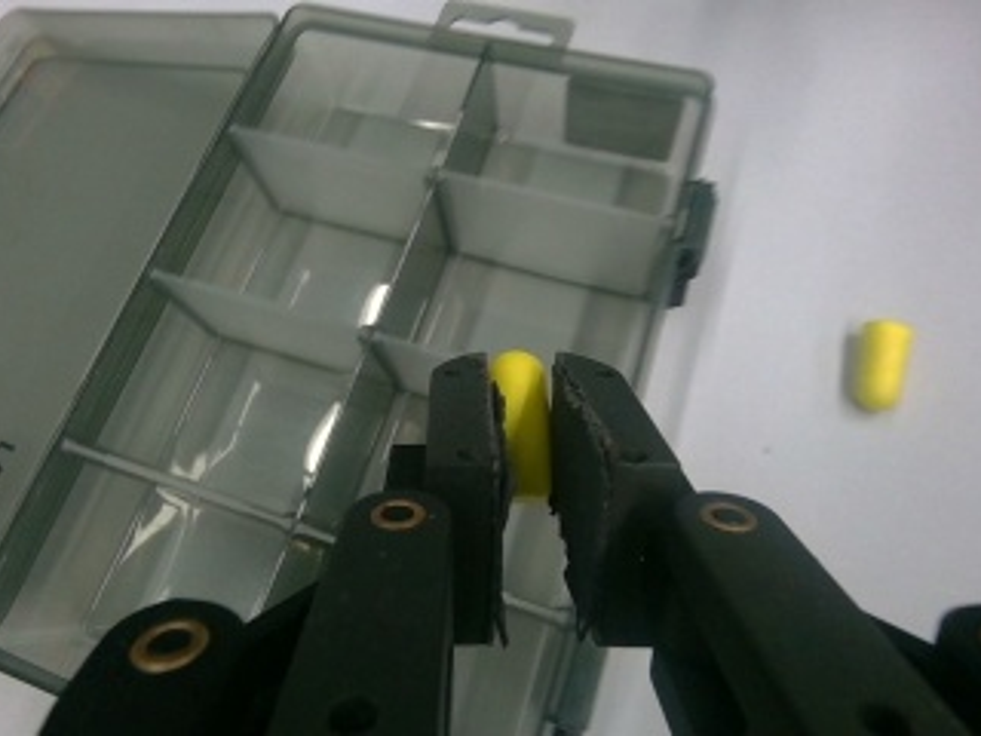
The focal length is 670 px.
Roughly how long would you say the small yellow foam earplug seen at <881, 360> is, in millimeters? No need to be exact. Reply in plain English.
I'd put the small yellow foam earplug seen at <881, 360> at 25 millimetres.
Guess how far the small yellow foam earplug seen at <881, 360> is from the lens. [millimeters] No need to be exact. Reply in plain English.
That's 176 millimetres.
Could you estimate how far the compartment box is from the camera, in millimeters? No need to be exact. Reply in plain English.
Its depth is about 194 millimetres.
